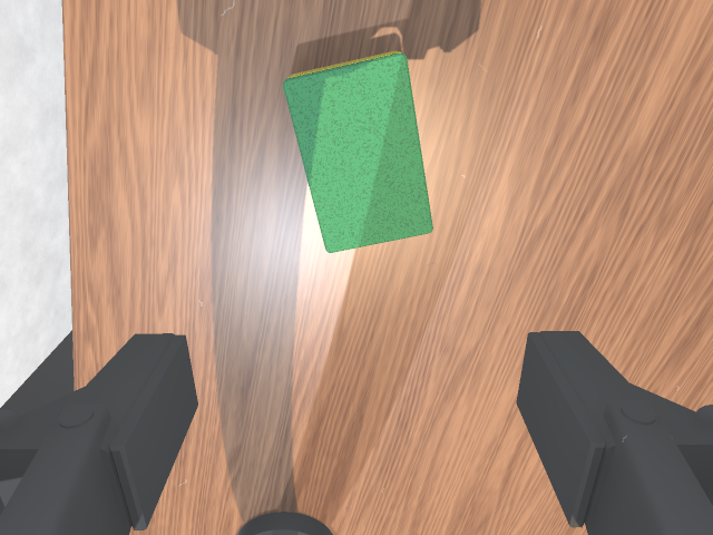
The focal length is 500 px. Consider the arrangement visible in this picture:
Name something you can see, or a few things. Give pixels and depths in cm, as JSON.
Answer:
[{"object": "sponge", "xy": [361, 151], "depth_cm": 26.1}]

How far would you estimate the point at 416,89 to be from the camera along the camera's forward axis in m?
0.28

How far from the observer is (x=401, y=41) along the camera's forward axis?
269mm

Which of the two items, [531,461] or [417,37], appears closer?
[417,37]

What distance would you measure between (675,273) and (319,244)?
239 mm

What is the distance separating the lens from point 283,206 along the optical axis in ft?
1.01

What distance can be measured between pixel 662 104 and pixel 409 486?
333 millimetres

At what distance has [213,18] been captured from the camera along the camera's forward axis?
262 millimetres

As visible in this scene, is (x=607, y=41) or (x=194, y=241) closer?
(x=607, y=41)

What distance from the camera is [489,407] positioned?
0.38 metres

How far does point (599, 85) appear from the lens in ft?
0.92

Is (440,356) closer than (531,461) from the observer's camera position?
Yes

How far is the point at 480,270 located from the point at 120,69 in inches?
9.67

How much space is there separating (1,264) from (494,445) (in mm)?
831

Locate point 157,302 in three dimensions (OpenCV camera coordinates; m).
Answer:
(-0.135, 0.024, 0.336)

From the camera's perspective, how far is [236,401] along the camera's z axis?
1.227 ft

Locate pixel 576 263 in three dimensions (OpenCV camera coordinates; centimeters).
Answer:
(14.5, -0.3, 32.8)

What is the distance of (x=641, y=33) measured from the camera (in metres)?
0.27
